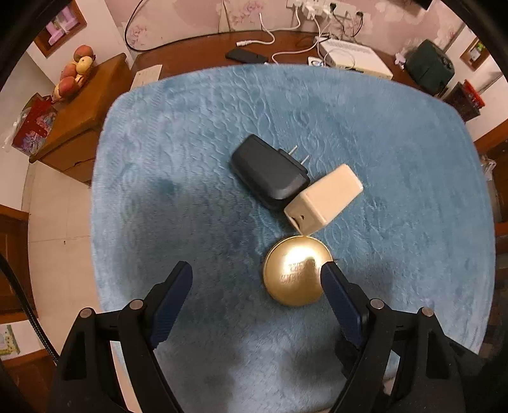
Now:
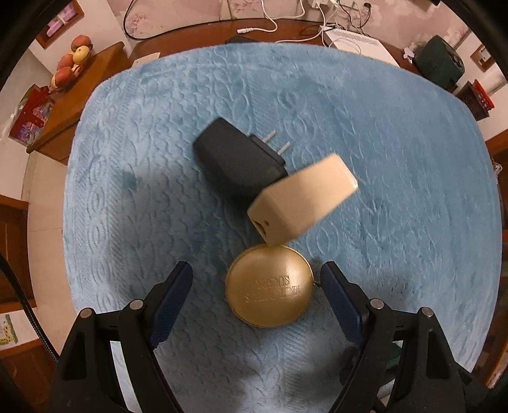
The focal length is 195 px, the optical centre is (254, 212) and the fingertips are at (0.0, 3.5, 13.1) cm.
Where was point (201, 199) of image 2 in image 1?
[237, 202]
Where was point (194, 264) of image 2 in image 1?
[233, 257]
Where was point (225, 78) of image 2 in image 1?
[247, 97]
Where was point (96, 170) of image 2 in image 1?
[129, 177]
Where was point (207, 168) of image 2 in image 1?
[243, 176]
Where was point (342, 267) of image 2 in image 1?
[353, 254]
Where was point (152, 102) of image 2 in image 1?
[181, 116]
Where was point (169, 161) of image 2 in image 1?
[205, 170]
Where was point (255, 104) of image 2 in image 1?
[275, 121]
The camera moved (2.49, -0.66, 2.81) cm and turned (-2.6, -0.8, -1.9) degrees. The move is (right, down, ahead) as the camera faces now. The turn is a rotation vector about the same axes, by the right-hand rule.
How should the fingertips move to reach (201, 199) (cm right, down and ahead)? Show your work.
In image 1: (237, 202)
Lens distortion: small
With the camera's turn undone = (237, 202) rotated by (2.6, 0.8, 1.9) degrees = (240, 193)
Parallax in x = 240 − 201 = 39 px
Pixels from centre = 240 − 254 = -14 px
Depth = (focal length × move right − pixels from centre × move ahead) ÷ parallax = (195 × 2.49 − (-14) × 2.81) ÷ 39 = (485.55 − (-39.34)) ÷ 39 = 524.89 ÷ 39 = 13.5 cm
Right of the camera = (x − centre x) × depth ÷ focal length = (201 − 254) × 13.5 ÷ 195 = -3.7 cm
Down from the camera = (y − centre y) × depth ÷ focal length = (199 − 212) × 13.5 ÷ 195 = -0.9 cm
From the fingertips = (right, down, depth) − fingertips = (-3.7, -0.9, 13.5) − (0.0, 3.5, 13.1) = (-3.7, -4.4, 0.4) cm
Between the fingers? no
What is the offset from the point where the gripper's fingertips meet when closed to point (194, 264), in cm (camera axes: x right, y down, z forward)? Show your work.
In image 1: (233, 257)
Lens distortion: small
With the camera's turn undone = (233, 257) rotated by (2.6, 0.8, 1.9) degrees = (235, 247)
Parallax in x = 235 − 194 = 41 px
Pixels from centre = 235 − 254 = -19 px
Depth = (focal length × move right − pixels from centre × move ahead) ÷ parallax = (195 × 2.49 − (-19) × 2.81) ÷ 41 = (485.55 − (-53.39)) ÷ 41 = 538.94 ÷ 41 = 13.1 cm
Right of the camera ≈ -4.3 cm
Down from the camera ≈ 3.7 cm
From the fingertips = (right, down, depth) − fingertips = (-4.3, 3.7, 13.1) − (0.0, 3.5, 13.1) = (-4.3, 0.2, 0.0) cm
Between the fingers? maybe
